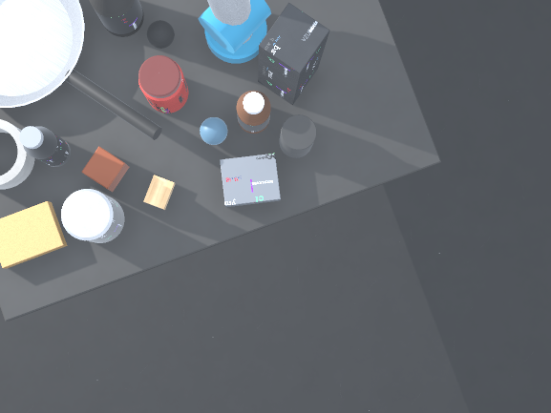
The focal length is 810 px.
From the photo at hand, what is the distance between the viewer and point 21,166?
1.205 metres

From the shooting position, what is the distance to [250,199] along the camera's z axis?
48.40 inches

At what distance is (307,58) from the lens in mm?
1069

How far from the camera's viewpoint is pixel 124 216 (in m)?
1.251

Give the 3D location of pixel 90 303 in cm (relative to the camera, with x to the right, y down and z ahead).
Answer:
(-44.1, 23.2, 191.4)

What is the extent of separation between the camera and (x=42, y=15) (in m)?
1.270

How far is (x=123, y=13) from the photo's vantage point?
1.175m

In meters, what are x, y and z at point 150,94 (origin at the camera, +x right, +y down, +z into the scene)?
(-0.179, -0.160, 1.155)

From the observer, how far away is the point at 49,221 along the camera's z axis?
1.222m

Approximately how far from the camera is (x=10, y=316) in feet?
4.050

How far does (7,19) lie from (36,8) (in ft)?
0.163

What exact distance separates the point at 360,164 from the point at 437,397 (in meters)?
0.870

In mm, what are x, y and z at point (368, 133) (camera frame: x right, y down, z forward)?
(145, -115, 1272)

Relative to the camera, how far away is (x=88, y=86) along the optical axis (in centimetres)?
121.5
